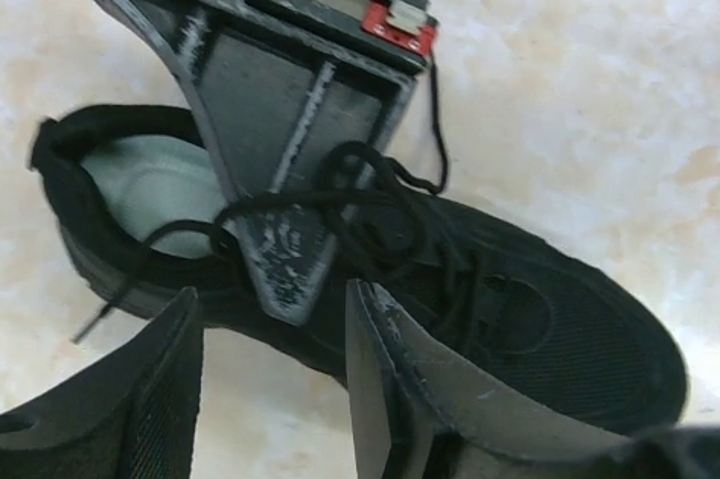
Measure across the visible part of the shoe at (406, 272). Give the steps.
True size ≈ 24.1 cm
Endpoints: (50, 203), (659, 322)
Size in the image = √((659 − 50)² + (322 − 203)²) = 621 px
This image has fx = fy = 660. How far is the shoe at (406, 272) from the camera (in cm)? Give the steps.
Depth = focal length × true size ÷ size in the image = 660 × 24.1 ÷ 621 = 25.6 cm
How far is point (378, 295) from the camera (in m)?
0.14
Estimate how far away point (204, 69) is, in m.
0.19
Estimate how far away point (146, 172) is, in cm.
30.1
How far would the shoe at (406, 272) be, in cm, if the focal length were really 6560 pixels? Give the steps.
Depth = focal length × true size ÷ size in the image = 6560 × 24.1 ÷ 621 = 254.6 cm
